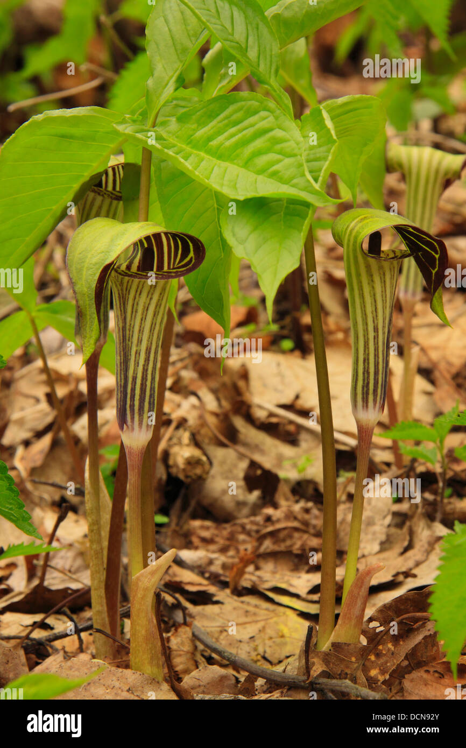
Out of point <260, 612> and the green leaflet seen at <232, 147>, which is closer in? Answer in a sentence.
Weighing point <260, 612> against the green leaflet seen at <232, 147> for camera distance, the nearer is the green leaflet seen at <232, 147>.
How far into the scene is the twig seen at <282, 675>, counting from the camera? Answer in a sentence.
Seen from the camera, the twig seen at <282, 675> lies at a depth of 41.6 cm.
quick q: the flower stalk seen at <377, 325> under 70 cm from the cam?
yes
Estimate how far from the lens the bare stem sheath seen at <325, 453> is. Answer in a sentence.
The z-distance from the camera to the bare stem sheath seen at <325, 453> is 41.1 cm.
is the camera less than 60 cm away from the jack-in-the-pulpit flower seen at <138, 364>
yes
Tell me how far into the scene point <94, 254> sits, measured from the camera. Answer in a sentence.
Relative to the camera, point <94, 254> sits at a depth of 35.4 cm.
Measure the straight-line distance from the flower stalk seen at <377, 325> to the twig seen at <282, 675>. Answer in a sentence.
The vector from the flower stalk seen at <377, 325> to the twig seen at <282, 675> has a length of 16.0 cm.
